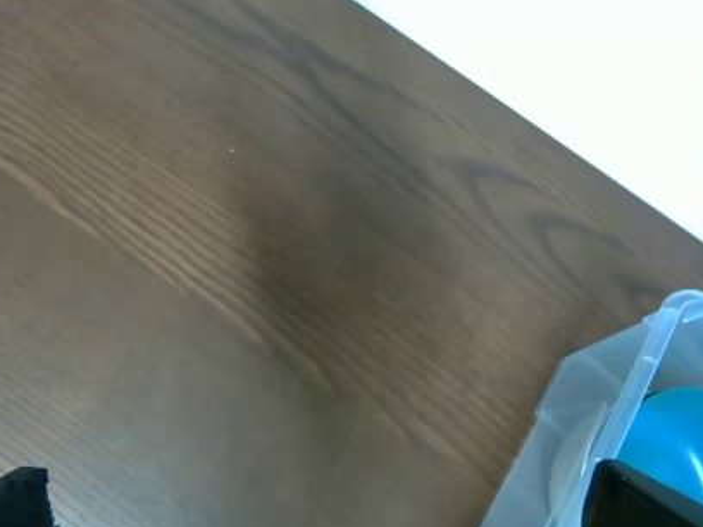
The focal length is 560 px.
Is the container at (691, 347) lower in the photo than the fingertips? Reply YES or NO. NO.
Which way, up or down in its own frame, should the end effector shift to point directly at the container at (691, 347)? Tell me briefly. Go down.
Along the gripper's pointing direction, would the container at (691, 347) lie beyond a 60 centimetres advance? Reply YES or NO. NO
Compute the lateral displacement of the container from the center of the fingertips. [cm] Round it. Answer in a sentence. Centering the tool tip on the container calls for a sideways translation of 28 centimetres to the right.
